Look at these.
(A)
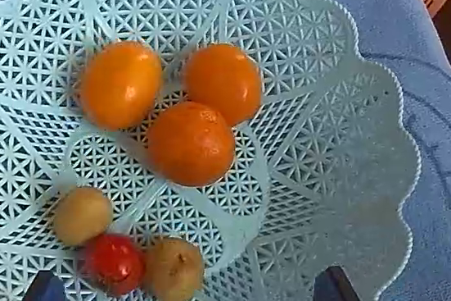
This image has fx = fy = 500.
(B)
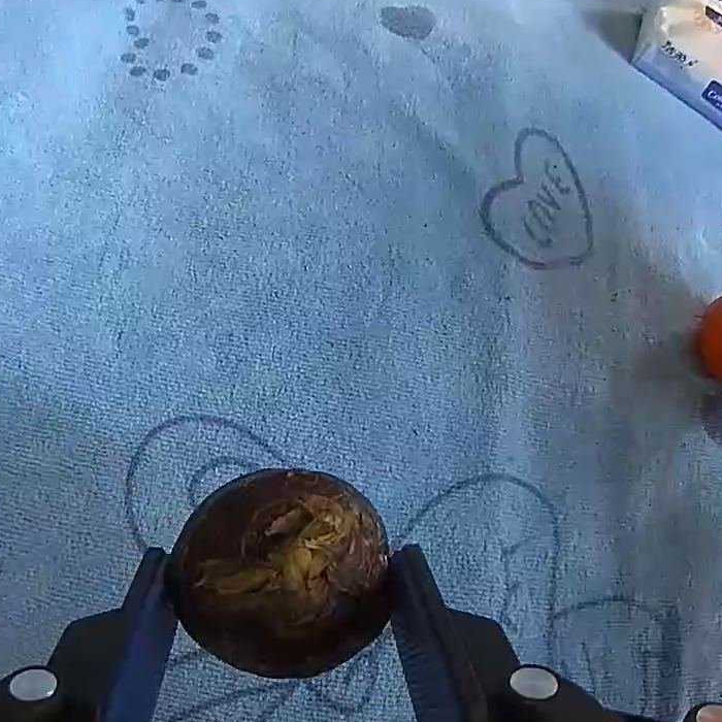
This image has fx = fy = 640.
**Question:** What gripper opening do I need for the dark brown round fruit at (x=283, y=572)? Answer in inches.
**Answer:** About 1.6in across.

